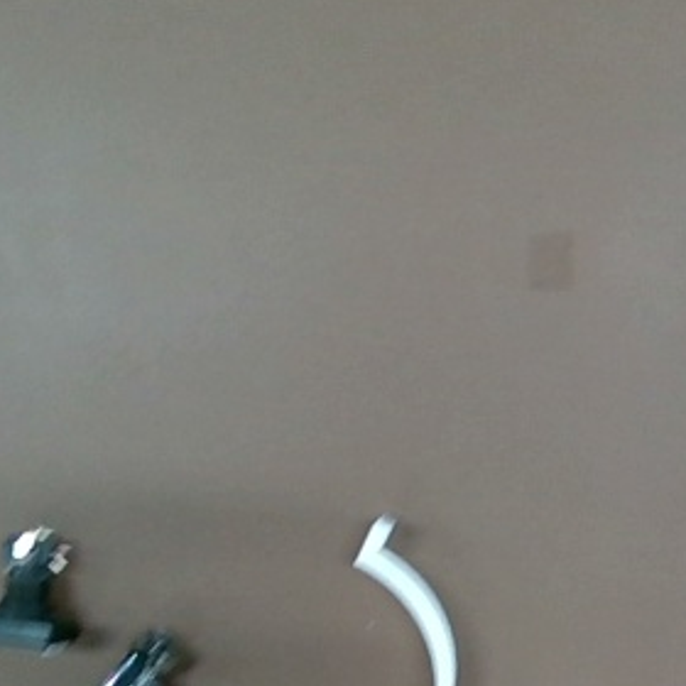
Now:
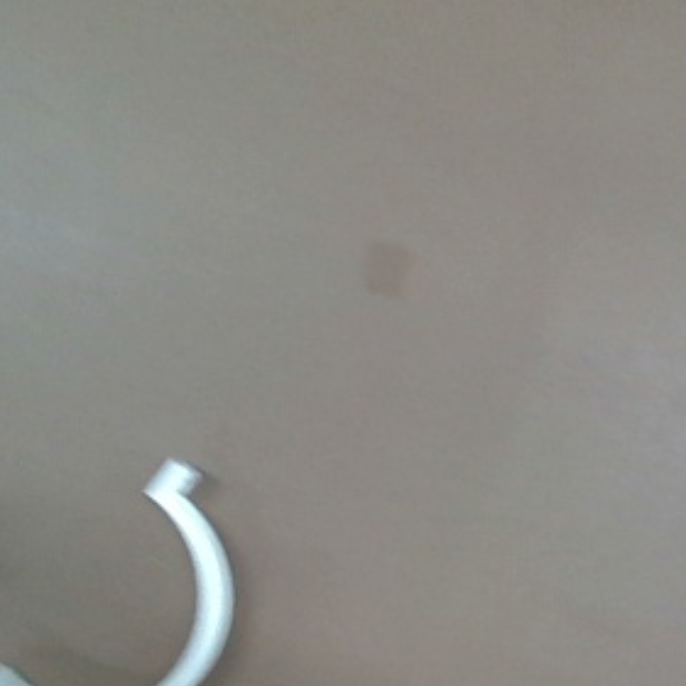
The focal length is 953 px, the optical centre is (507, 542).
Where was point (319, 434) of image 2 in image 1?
[514, 457]
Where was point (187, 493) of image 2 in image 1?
[387, 546]
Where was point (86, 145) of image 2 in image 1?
[208, 205]
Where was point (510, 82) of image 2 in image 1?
[646, 18]
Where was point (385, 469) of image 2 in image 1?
[592, 479]
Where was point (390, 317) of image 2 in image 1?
[565, 314]
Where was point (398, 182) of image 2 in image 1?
[543, 163]
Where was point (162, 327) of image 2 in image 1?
[327, 379]
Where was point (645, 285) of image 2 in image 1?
out of view
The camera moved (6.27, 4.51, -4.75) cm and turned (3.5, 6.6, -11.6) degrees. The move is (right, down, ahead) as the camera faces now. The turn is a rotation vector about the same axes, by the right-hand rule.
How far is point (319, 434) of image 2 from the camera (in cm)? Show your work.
In image 1: (514, 457)
Lens distortion: small
With the camera's turn undone = (514, 457) rotated by (-3.5, -6.6, 11.6) degrees = (416, 507)
Parallax in x = 416 - 319 = 97 px
Pixels from centre = 416 - 507 = -91 px
Depth = (focal length * move right - pixels from centre * move ahead) / parallax = (953 * 6.27 - (-91) * (-4.75)) / 97 = (5975.31 - 432.25) / 97 = 5543.06 / 97 = 57.1 cm
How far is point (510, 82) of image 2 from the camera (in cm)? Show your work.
In image 1: (646, 18)
Lens distortion: small
With the camera's turn undone = (646, 18) rotated by (-3.5, -6.6, 11.6) degrees = (625, 124)
Parallax in x = 625 - 510 = 115 px
Pixels from centre = 625 - 507 = 118 px
Depth = (focal length * move right - pixels from centre * move ahead) / parallax = (953 * 6.27 - 118 * (-4.75)) / 115 = (5975.31 - (-560.5)) / 115 = 6535.81 / 115 = 56.8 cm
